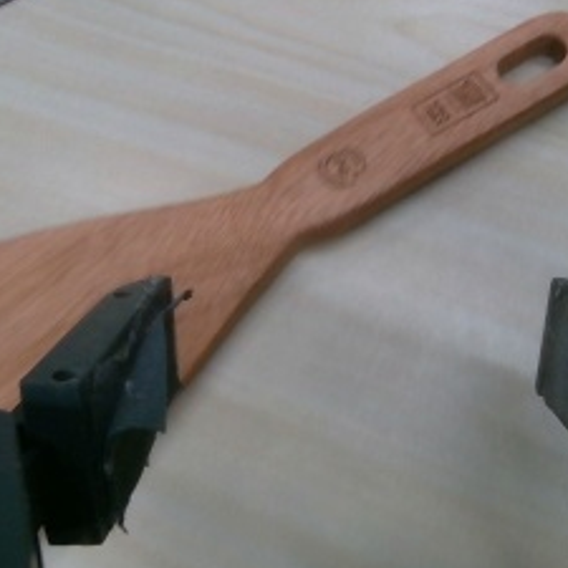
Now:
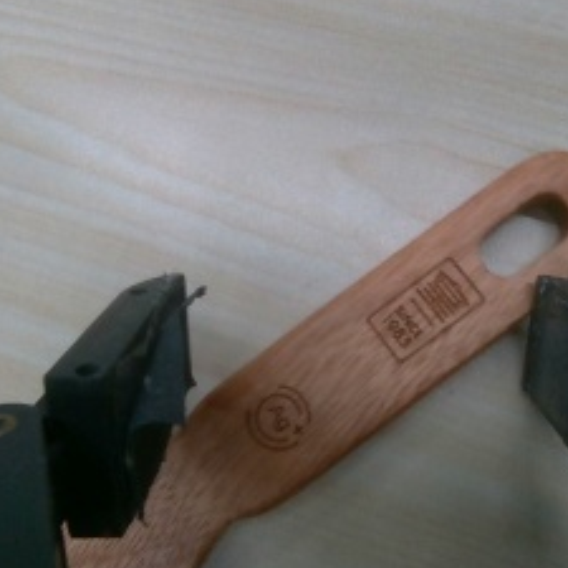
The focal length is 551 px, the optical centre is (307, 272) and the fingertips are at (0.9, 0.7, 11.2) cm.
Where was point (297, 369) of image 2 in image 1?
[358, 136]
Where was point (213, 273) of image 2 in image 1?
[297, 93]
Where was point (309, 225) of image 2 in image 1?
[372, 65]
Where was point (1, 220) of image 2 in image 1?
[146, 63]
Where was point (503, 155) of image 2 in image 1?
[518, 21]
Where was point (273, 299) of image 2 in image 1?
[337, 108]
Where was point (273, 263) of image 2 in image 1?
[343, 86]
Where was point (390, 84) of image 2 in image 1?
out of view
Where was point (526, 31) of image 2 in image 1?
out of view
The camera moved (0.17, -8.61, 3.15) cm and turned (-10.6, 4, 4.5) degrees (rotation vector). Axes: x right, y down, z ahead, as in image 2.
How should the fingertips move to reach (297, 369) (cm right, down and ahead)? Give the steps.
Same point in image 1: (358, 136)
Lens distortion: small
Corrected for the turn = (358, 136) rotated by (10.6, -4, -4.5) degrees = (306, 20)
Shift in y = 20 − 369 = -349 px
Pixels from centre = 20 − 272 = -252 px
Depth = (focal length × move down − pixels from centre × move ahead) / shift = (551 × (-8.61) − (-252) × 3.15) / (-349) = (-4744.11 − (-793.8)) / (-349) = -3950.31 / (-349) = 11.3 cm
Right of the camera = (x − centre x) × depth / focal length = (297 − 307) × 11.3 / 551 = -0.2 cm
Down from the camera = (y − centre y) × depth / focal length = (369 − 272) × 11.3 / 551 = 2.0 cm
Offset = (right, down, depth) − fingertips = (-0.2, 2.0, 11.3) − (0.9, 0.7, 11.2) = (-1.1, 1.3, 0.1) cm
Would the fingertips close on that exact spot? maybe
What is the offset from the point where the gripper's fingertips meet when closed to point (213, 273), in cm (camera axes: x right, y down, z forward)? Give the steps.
Same point in image 1: (297, 93)
Lens distortion: small
Corrected for the turn = (297, 93) rotated by (10.6, -4, -4.5) degrees = (236, -26)
Shift in y = -26 − 273 = -299 px
Pixels from centre = -26 − 272 = -298 px
Depth = (focal length × move down − pixels from centre × move ahead) / shift = (551 × (-8.61) − (-298) × 3.15) / (-299) = (-4744.11 − (-938.7)) / (-299) = -3805.41 / (-299) = 12.7 cm
Right of the camera = (x − centre x) × depth / focal length = (213 − 307) × 12.7 / 551 = -2.2 cm
Down from the camera = (y − centre y) × depth / focal length = (273 − 272) × 12.7 / 551 = 0.0 cm
Offset = (right, down, depth) − fingertips = (-2.2, 0.0, 12.7) − (0.9, 0.7, 11.2) = (-3.1, -0.7, 1.5) cm
Would the fingertips close on that exact spot? no
